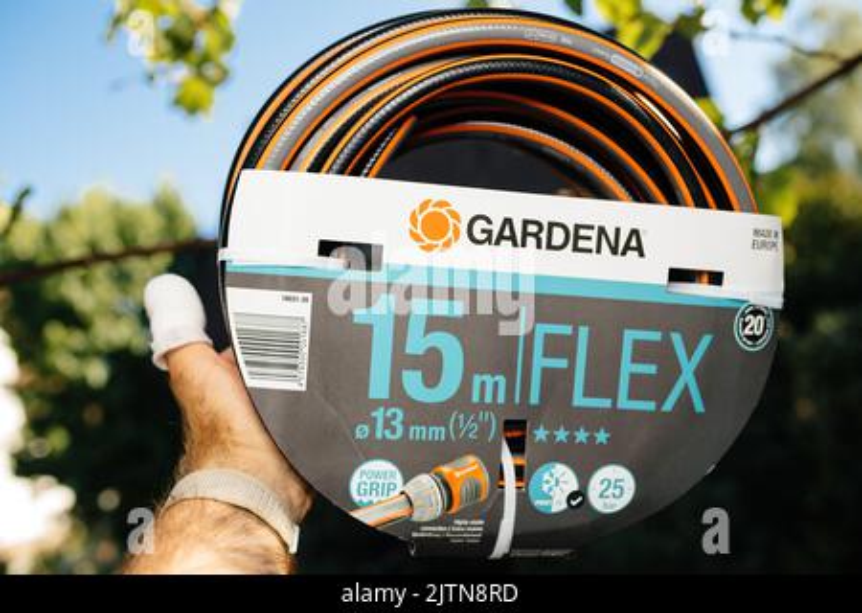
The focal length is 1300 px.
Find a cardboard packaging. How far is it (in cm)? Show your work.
Position in the image: (497, 351)
Edge pixels: (228, 324), (765, 374)
Apparent size = sqrt((765 - 228)^2 + (374 - 324)^2) = 539 px
Actual size ≈ 26.8 cm
Depth = focal length * actual size / apparent size = 1300 * 26.8 / 539 = 64.6 cm
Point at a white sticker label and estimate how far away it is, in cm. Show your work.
Position in the image: (506, 232)
Edge pixels: (234, 209), (782, 259)
Apparent size = sqrt((782 - 234)^2 + (259 - 209)^2) = 550 px
Actual size ≈ 27.1 cm
Depth = focal length * actual size / apparent size = 1300 * 27.1 / 550 = 64.1 cm
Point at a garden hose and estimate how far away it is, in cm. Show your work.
Position in the image: (504, 106)
Edge pixels: (263, 110), (730, 152)
Apparent size = sqrt((730 - 263)^2 + (152 - 110)^2) = 469 px
Actual size ≈ 24.0 cm
Depth = focal length * actual size / apparent size = 1300 * 24.0 / 469 = 66.5 cm
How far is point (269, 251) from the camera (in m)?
0.616
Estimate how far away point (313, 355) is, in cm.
62.7
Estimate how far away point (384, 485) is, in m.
0.638
